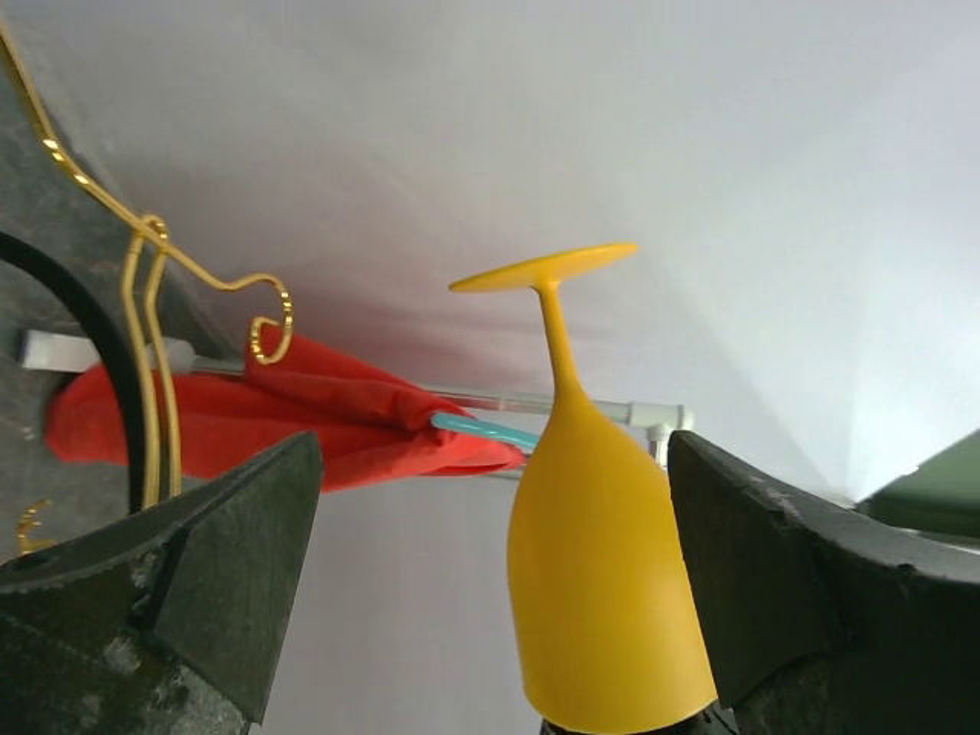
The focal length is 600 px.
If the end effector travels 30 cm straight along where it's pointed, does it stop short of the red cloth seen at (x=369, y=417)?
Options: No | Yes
No
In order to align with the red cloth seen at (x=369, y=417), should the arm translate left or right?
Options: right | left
left
